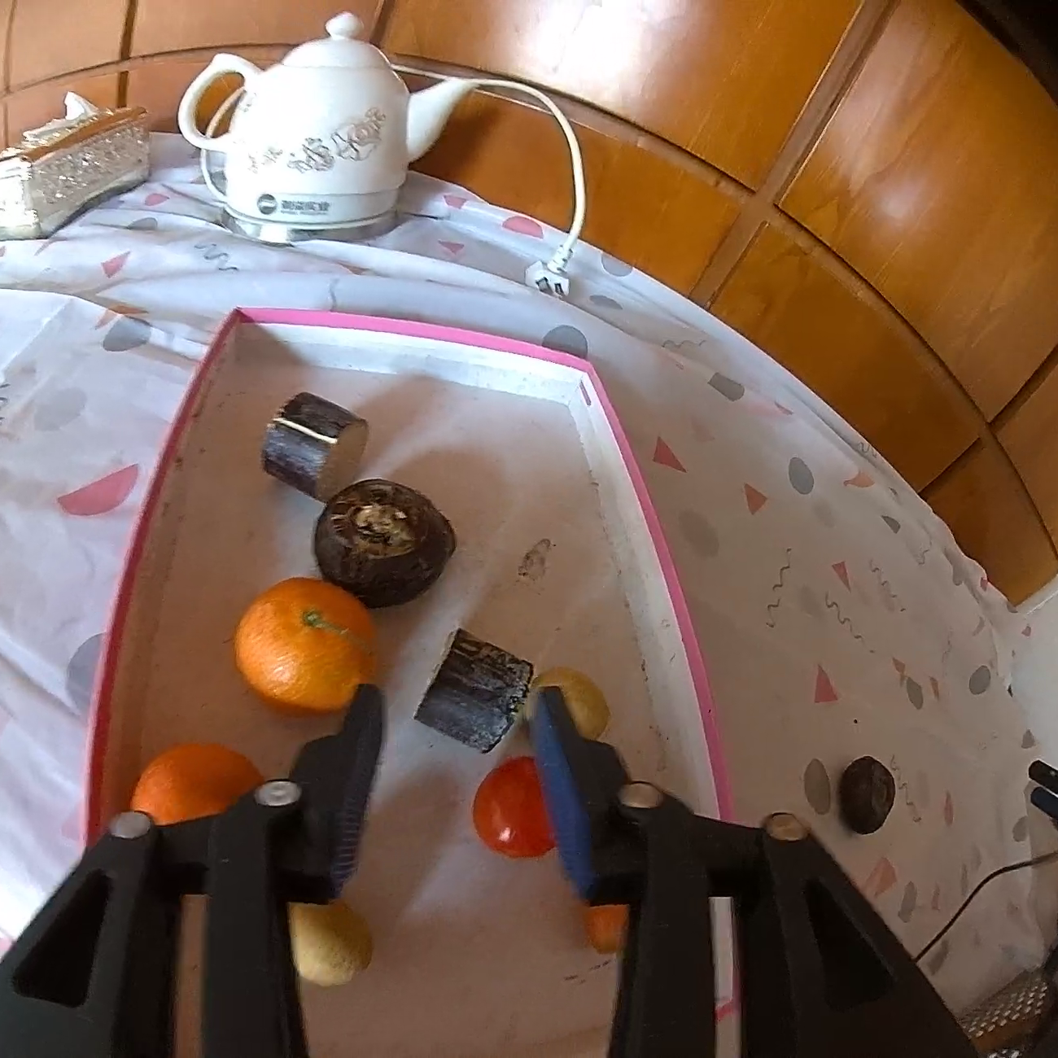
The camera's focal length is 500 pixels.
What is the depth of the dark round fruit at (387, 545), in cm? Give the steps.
True span ≈ 4.5 cm
Opposite edges: (326, 505), (437, 578)
Span in the image = √((437 − 326)² + (578 − 505)²) = 133 px
Depth = focal length × true span ÷ span in the image = 500 × 4.5 ÷ 133 = 16.9 cm
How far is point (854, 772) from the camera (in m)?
0.192
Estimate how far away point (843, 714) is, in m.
0.227
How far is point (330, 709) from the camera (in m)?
0.135
